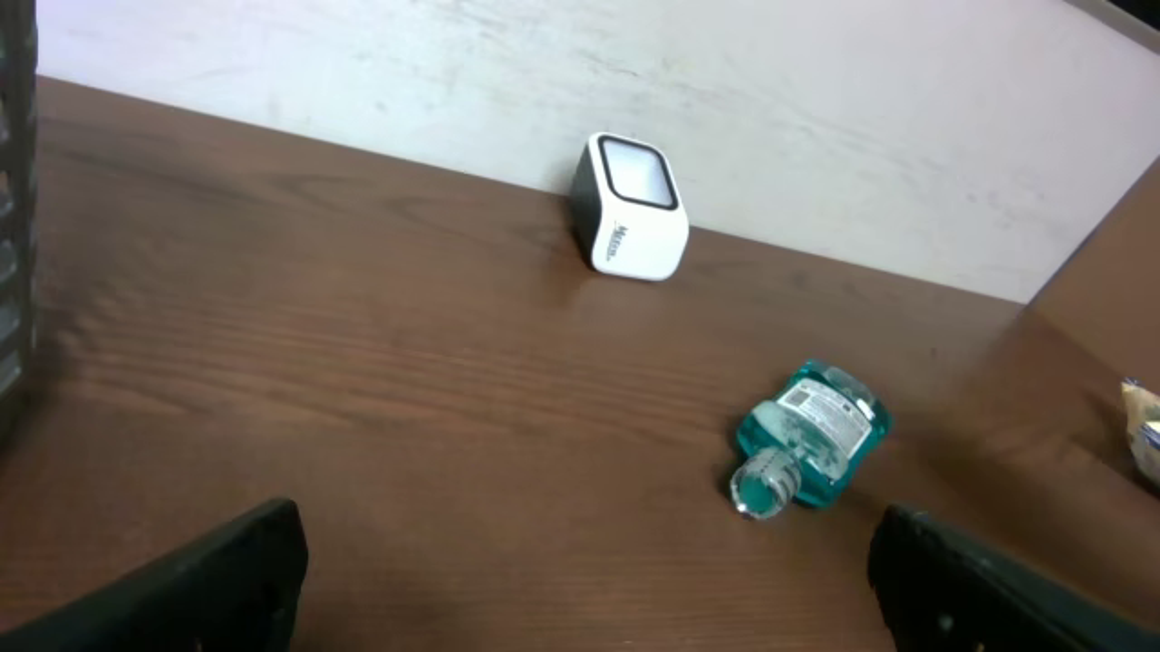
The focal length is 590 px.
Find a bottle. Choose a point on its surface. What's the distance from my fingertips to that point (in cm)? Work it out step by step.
Where the fingertips would meet: at (578, 535), depth ≈ 9.5 cm
Bottle: at (811, 431), depth ≈ 36.4 cm
Forward = object depth − fingertip depth = 36.4 − 9.5 = 26.9 cm
Right of the fingertips ≈ 14.1 cm
Down from the fingertips ≈ 3.1 cm
Straight-line distance = √(forward² + right² + down²) = √(26.9² + 14.1² + 3.1²) = 30.5 cm
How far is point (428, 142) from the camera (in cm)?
54.7
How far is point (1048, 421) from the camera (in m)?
0.612
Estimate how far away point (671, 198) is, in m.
0.520
